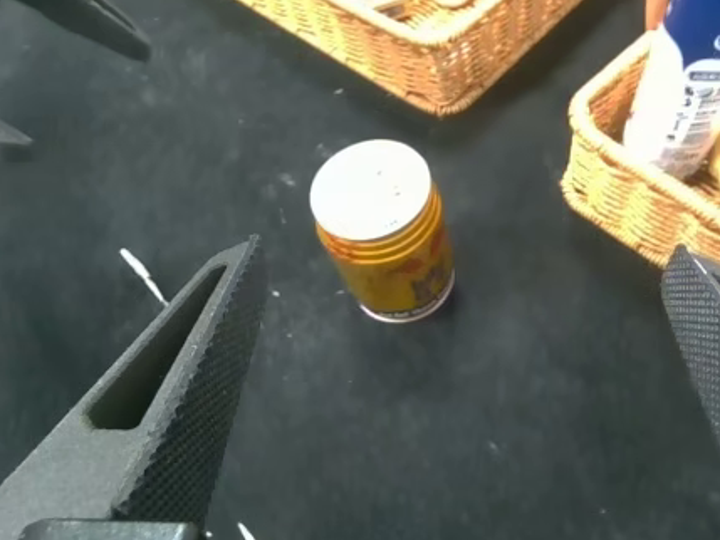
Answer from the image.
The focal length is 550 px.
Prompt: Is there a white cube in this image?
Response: no

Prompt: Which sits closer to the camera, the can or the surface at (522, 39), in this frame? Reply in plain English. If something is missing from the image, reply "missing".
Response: Measured from the camera, the closer of the can and the surface at (522, 39) is the can.

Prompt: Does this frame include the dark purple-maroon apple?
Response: no

